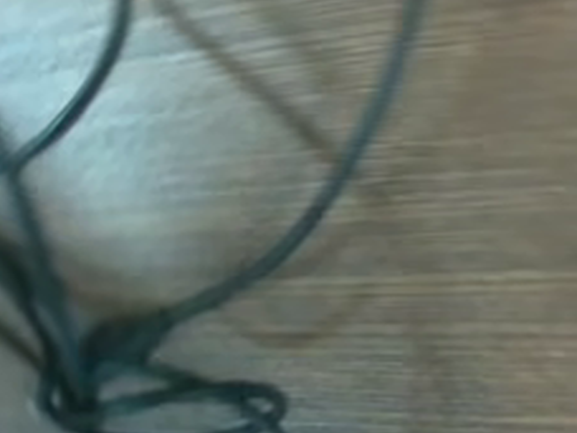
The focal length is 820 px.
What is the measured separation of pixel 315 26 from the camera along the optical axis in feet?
0.702

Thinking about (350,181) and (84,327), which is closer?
(350,181)

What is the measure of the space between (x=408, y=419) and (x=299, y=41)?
0.102 metres

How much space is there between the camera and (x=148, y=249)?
0.237 metres

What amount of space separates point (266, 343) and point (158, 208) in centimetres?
4.9

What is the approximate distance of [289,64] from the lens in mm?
217

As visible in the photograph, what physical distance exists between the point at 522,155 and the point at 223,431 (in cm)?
11.1

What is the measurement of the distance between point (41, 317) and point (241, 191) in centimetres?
7.8

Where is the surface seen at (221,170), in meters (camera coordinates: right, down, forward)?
(-0.019, -0.013, 0.227)

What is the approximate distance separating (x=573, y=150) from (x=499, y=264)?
0.106 feet

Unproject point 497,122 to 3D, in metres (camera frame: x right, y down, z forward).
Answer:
(0.050, -0.023, 0.202)

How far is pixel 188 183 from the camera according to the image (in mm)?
231

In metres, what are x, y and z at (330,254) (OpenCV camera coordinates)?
(0.011, 0.010, 0.220)

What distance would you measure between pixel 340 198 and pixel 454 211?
0.096 ft

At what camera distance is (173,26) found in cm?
22.7

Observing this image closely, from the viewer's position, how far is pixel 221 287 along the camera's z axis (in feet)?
0.758

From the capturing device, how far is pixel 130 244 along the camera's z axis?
239 mm

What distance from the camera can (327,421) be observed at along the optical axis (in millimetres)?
225

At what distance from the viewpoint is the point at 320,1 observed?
213 mm

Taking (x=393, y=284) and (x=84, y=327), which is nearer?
(x=393, y=284)
